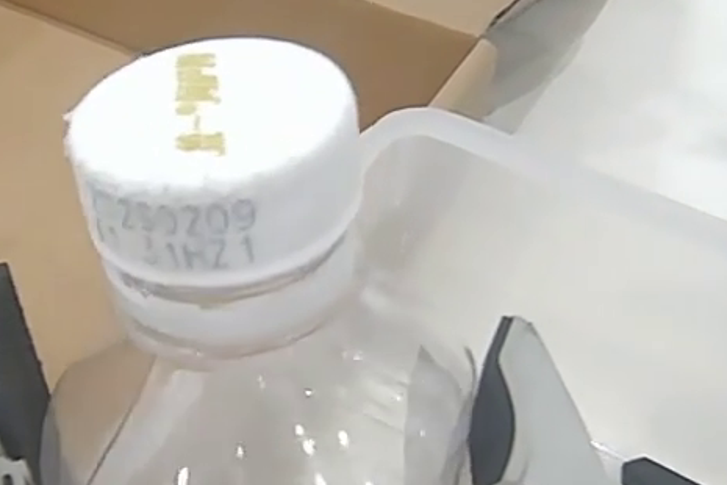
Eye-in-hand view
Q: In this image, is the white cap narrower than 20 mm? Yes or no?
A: No.
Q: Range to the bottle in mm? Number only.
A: 102
